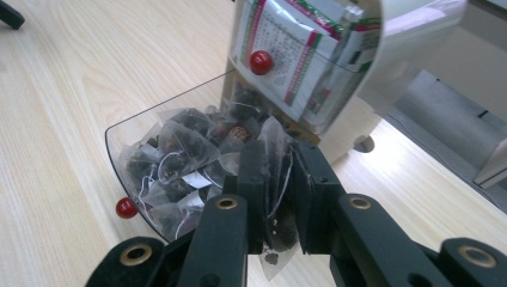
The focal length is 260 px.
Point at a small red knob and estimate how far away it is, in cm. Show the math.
Pixel: (261, 60)
Endpoints: (261, 50), (261, 74)
Apparent span = 74 - 50 = 24 px
Physical span ≈ 1.6 cm
Depth = focal length × physical span / apparent span = 260 × 1.6 / 24 = 17.3 cm
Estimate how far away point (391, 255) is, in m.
0.05
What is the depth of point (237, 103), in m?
0.25
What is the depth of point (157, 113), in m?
0.24
